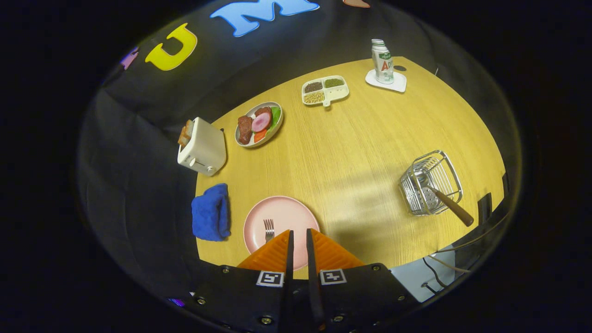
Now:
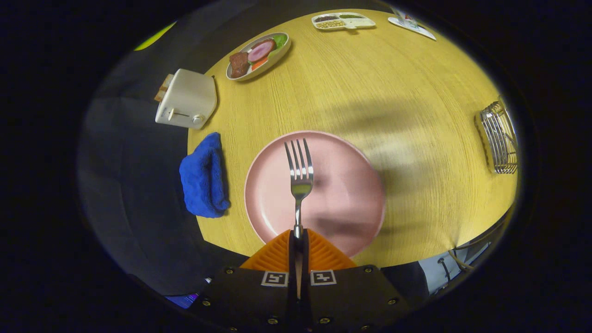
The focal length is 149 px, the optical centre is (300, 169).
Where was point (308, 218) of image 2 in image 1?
hidden
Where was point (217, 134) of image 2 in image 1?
[225, 185]
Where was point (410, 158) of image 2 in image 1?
[342, 213]
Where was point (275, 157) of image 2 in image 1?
[266, 209]
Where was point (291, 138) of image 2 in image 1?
[276, 198]
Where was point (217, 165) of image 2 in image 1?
[224, 207]
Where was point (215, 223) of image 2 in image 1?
[216, 245]
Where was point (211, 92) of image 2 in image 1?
[221, 148]
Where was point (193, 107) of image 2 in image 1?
[208, 159]
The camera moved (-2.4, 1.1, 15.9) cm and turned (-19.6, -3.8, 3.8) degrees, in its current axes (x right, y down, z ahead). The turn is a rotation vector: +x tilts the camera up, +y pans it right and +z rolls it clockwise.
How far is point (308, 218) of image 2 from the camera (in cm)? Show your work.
Match in image 1: hidden, so can't triangulate
Depth: about 20.3 cm
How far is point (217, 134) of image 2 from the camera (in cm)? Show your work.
Match in image 1: (225, 185)
Lens distortion: too large to triangulate
Depth: about 30.4 cm
